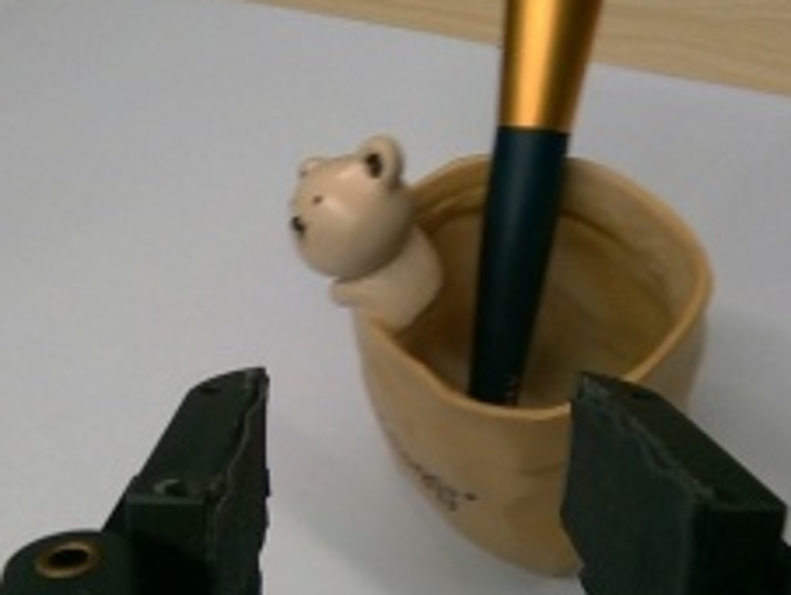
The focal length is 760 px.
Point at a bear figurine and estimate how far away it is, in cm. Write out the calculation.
Location: (362, 239)
Edges: (334, 158), (393, 326)
Span in the image = sqrt((393 - 334)**2 + (326 - 158)**2) = 178 px
Actual span ~ 3.7 cm
Distance from the camera = focal length * actual span / span in the image = 760 * 3.7 / 178 = 15.8 cm
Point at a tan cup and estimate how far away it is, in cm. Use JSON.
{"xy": [628, 281], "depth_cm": 18.1}
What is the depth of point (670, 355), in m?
0.142
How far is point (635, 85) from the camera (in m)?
0.303
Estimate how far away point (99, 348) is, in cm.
29.5
